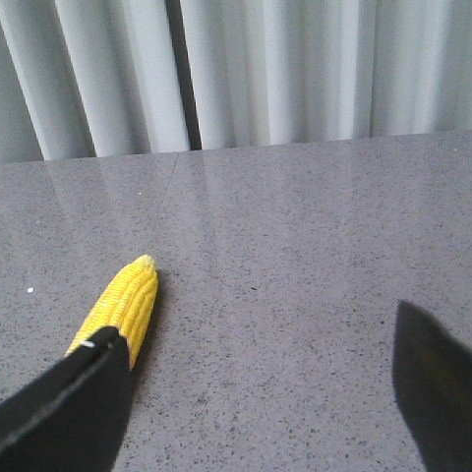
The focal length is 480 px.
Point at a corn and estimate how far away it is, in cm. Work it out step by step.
Location: (125, 300)
Opposite edges: (96, 300), (150, 320)
Size in pixels = sqrt((150 - 96)**2 + (320 - 300)**2) = 58 px
Real size ~ 4.8 cm
Depth = focal length * real size / size in pixels = 480 * 4.8 / 58 = 39.7 cm
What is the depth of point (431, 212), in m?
0.57
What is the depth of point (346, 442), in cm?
33.2
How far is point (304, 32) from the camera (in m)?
0.72
